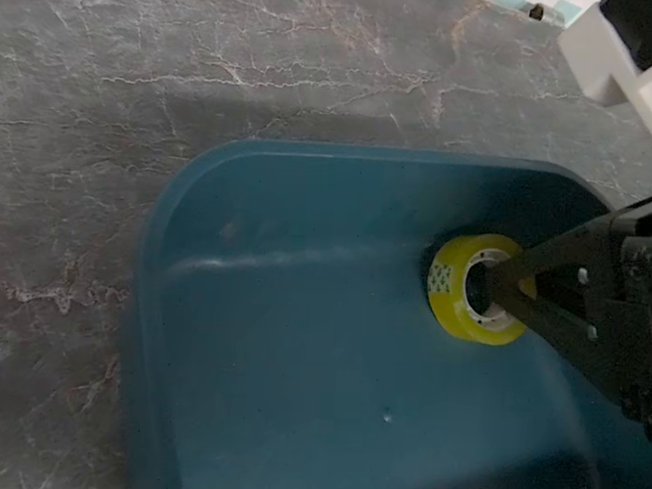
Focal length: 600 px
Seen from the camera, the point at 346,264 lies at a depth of 277 millimeters.
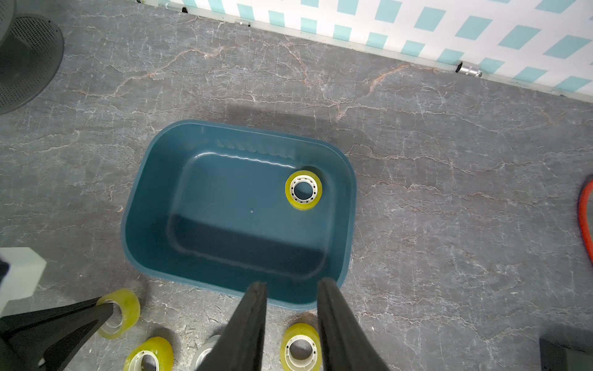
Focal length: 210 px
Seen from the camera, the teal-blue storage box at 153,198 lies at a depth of 261 millimeters.
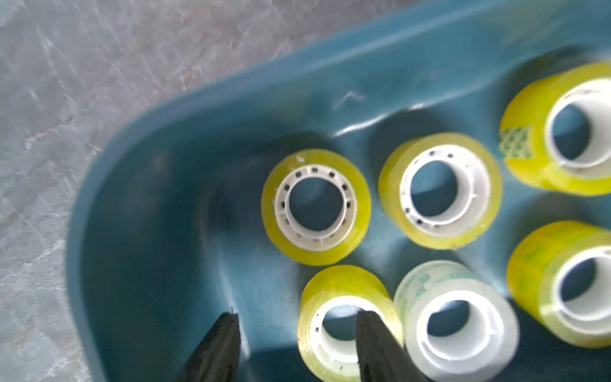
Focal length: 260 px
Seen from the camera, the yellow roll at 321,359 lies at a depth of 124 millimeters.
